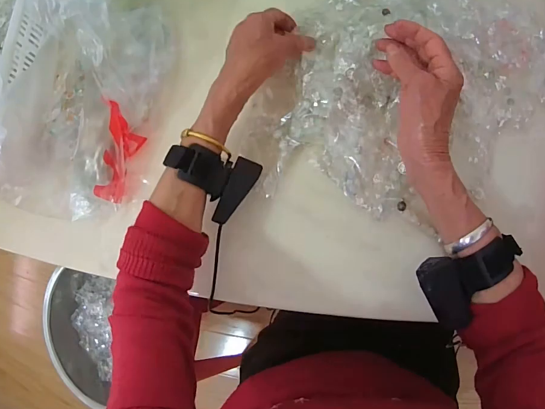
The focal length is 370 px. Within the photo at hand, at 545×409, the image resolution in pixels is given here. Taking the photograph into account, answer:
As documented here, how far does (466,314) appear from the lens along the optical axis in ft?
0.968

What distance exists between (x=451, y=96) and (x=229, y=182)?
221 millimetres

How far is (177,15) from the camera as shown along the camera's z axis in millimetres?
474

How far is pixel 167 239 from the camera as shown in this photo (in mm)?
309

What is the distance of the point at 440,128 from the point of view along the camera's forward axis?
0.278m

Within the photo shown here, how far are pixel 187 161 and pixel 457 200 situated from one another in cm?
23.8

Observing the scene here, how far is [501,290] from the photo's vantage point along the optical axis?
10.83 inches

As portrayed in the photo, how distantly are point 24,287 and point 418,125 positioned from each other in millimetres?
1903

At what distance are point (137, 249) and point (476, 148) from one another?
1.131ft

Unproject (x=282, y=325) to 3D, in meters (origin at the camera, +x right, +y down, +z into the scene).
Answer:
(0.020, 0.202, 0.601)

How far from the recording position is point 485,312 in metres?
0.283

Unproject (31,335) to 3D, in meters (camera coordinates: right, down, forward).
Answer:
(-1.177, 0.683, 1.476)

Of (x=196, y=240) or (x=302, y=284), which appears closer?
(x=196, y=240)

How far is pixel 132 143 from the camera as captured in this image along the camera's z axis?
442 millimetres

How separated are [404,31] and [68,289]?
0.844 m

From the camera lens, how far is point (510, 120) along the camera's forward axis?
33.2 centimetres

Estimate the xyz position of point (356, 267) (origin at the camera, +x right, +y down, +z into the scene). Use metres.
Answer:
(0.085, 0.062, 0.359)

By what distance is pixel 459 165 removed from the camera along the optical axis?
346mm

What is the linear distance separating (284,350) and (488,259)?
383mm
